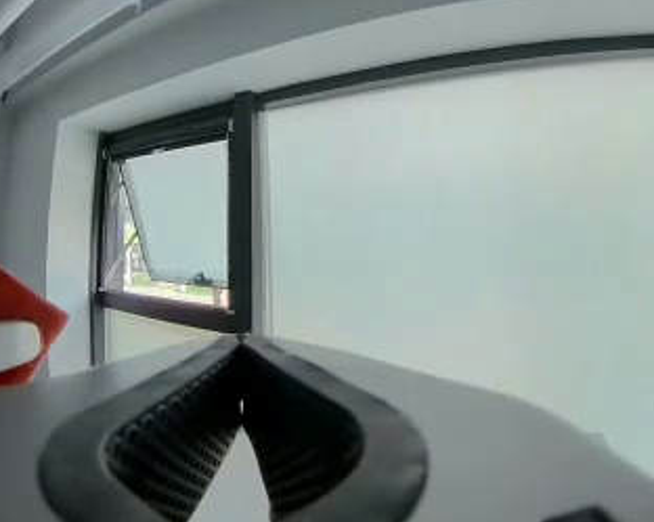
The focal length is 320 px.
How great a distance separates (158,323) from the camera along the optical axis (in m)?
1.351

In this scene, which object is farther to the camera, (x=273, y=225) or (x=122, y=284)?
(x=122, y=284)

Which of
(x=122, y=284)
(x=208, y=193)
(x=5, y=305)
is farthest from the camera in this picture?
(x=122, y=284)

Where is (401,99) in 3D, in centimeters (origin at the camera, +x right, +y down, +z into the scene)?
(27.4, -52.7, 100.5)

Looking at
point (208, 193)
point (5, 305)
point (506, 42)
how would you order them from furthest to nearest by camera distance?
1. point (208, 193)
2. point (506, 42)
3. point (5, 305)

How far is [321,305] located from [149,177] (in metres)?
1.042

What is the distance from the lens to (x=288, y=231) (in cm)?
115.3

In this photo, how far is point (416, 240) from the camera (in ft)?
3.452

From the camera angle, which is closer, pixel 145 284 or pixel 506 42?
pixel 506 42

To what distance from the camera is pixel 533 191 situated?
949mm

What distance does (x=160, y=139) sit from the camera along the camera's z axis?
120.6 cm

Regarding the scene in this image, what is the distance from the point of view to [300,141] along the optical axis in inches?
43.48

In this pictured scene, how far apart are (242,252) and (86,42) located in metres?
1.076

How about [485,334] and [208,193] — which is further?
[208,193]

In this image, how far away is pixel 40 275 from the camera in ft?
3.664

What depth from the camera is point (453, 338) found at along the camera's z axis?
1056mm

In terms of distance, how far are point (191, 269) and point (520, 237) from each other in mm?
1390

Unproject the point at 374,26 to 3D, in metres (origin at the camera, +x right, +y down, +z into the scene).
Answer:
(0.157, -0.597, 0.705)

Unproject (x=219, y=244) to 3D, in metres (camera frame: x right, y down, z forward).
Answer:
(-0.491, -0.065, 1.418)

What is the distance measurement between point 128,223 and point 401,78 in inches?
58.52

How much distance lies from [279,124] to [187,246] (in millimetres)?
781

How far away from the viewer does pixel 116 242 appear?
1.434m

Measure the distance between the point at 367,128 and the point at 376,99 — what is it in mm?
110
